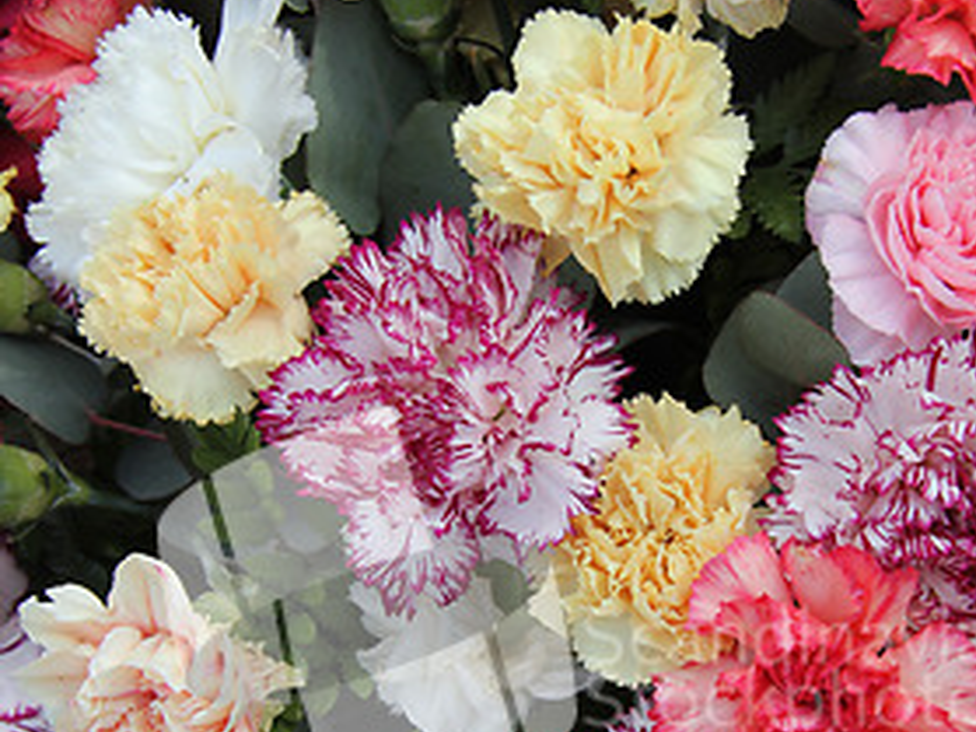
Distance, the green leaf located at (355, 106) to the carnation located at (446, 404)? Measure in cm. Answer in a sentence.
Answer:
I get 9.8 centimeters.
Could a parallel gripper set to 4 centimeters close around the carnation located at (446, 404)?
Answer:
No.
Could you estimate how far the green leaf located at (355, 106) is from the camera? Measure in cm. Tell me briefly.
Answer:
Approximately 47.6 centimeters.
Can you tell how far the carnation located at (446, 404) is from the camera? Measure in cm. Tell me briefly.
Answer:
Somewhere near 40.7 centimeters.
